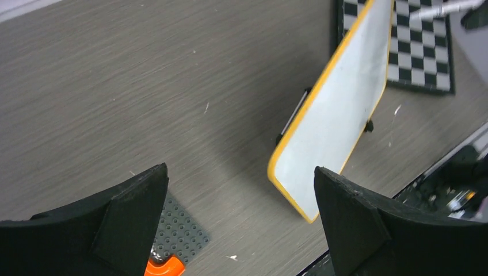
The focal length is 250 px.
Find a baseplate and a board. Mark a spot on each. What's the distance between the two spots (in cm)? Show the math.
Baseplate: at (182, 238), depth ≈ 44.8 cm
Board: at (320, 137), depth ≈ 35.0 cm
Gap across the image ≈ 28.6 cm
Depth gap = 44.8 - 35.0 = 9.8 cm
Total distance = √(gap across the image² + depth gap²) = √(28.6² + 9.8²) = 30.2 cm
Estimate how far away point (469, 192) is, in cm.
58.0
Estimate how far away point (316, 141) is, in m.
0.342
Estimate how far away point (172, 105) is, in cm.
49.2
